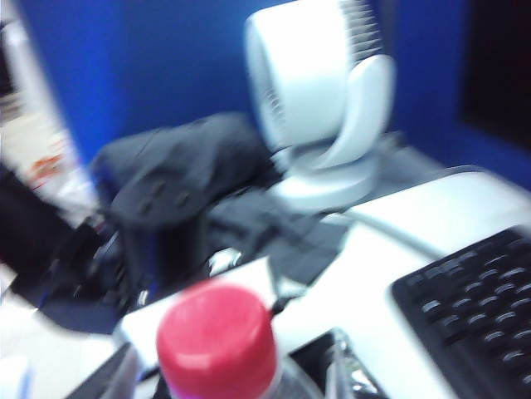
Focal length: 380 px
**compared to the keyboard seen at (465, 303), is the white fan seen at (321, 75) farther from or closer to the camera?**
Farther.

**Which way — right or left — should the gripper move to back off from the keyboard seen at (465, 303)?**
Left.

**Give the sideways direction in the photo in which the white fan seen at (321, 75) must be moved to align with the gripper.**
Left.

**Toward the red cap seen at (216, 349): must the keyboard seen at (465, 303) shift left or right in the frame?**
Left.

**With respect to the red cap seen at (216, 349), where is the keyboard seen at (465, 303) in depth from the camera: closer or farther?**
Farther.

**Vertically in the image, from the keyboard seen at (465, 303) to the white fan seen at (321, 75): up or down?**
Up.

